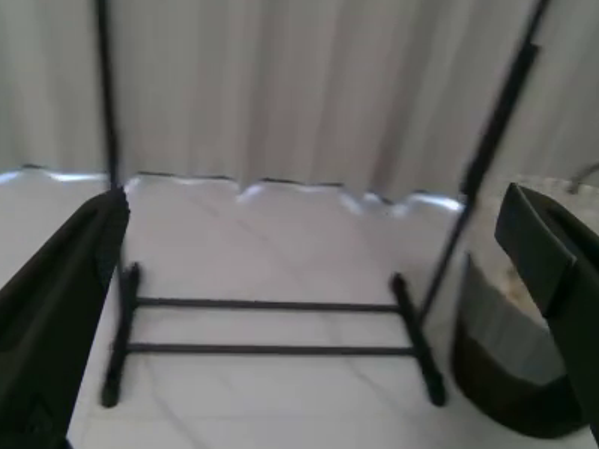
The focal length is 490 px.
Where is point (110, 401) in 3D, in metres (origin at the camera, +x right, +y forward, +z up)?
(-0.386, 0.980, -0.362)

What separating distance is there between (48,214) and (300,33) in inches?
34.99

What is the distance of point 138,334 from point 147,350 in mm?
56

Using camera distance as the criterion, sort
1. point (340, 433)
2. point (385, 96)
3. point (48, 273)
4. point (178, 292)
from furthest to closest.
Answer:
point (385, 96)
point (178, 292)
point (340, 433)
point (48, 273)

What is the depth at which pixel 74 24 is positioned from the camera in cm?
122.1

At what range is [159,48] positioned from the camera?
1.298 m

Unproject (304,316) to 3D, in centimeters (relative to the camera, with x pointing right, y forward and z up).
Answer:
(1.3, 127.4, -23.8)

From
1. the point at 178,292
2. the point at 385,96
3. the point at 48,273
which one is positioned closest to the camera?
the point at 48,273

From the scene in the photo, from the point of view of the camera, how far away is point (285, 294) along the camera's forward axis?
4.353ft

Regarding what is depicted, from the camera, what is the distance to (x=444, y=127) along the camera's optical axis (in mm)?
1578

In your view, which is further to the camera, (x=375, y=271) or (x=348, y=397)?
(x=375, y=271)

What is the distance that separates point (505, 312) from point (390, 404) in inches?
13.25

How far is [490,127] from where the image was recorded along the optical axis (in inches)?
36.69

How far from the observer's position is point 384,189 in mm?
1732

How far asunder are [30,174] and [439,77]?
130.1 cm

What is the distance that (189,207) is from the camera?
5.077ft

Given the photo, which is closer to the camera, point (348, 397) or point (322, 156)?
point (348, 397)

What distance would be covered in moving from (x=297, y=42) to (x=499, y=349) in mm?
934

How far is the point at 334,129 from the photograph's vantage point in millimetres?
1573

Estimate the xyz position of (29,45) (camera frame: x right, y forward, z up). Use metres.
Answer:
(-0.712, 1.236, 0.473)

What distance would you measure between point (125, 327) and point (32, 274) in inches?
39.73

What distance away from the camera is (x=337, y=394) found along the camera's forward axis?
3.628ft

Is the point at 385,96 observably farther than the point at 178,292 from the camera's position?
Yes
